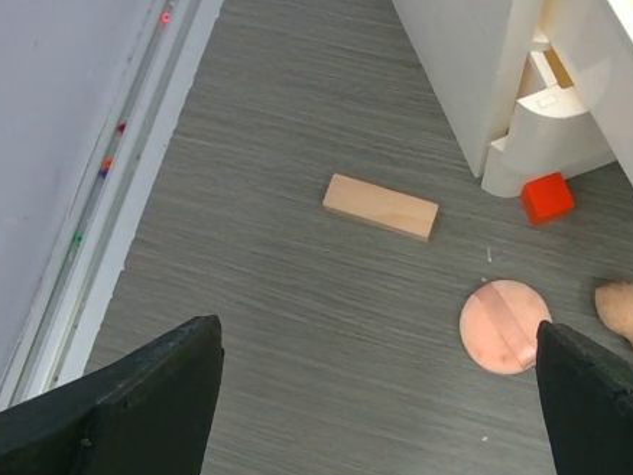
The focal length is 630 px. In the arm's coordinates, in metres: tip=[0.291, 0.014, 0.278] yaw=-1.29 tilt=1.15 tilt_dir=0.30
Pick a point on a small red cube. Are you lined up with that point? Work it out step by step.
Small red cube: pixel (547, 195)
Where the gripper would land if lowered vertically: (402, 398)
Error right in the picture ≈ 0.095 m
Error up in the picture ≈ 0.124 m
Picture right, in the arm's axes = (cos(yaw), sin(yaw)) = (cos(-1.29), sin(-1.29)) = (0.277, -0.961)
Picture up, in the arm's axes = (-sin(yaw), cos(yaw)) = (0.961, 0.277)
Move = error right × picture right + error up × picture up = 0.095 × (0.277, -0.961) + 0.124 × (0.961, 0.277) = (0.145, -0.057) m
Goal = tip + move = (0.291, 0.014) + (0.145, -0.057) = (0.436, -0.043) m
Length of the move = √(0.145² + (-0.057)²) = 0.156 m
Lined up (within 0.02 m)? 0.156 ≥ 0.02, so no
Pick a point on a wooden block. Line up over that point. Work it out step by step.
Wooden block: pixel (389, 210)
Where the gripper would land if lowered vertically: (402, 398)
Error right in the picture ≈ -0.007 m
Error up in the picture ≈ 0.122 m
Picture right, in the arm's axes = (cos(yaw), sin(yaw)) = (cos(-1.29), sin(-1.29)) = (0.277, -0.961)
Picture up, in the arm's axes = (-sin(yaw), cos(yaw)) = (0.961, 0.277)
Move = error right × picture right + error up × picture up = -0.007 × (0.277, -0.961) + 0.122 × (0.961, 0.277) = (0.115, 0.041) m
Goal = tip + move = (0.291, 0.014) + (0.115, 0.041) = (0.406, 0.055) m
Length of the move = √(0.115² + 0.041²) = 0.122 m
Lined up already (within 0.02 m)? 0.122 ≥ 0.02, so no
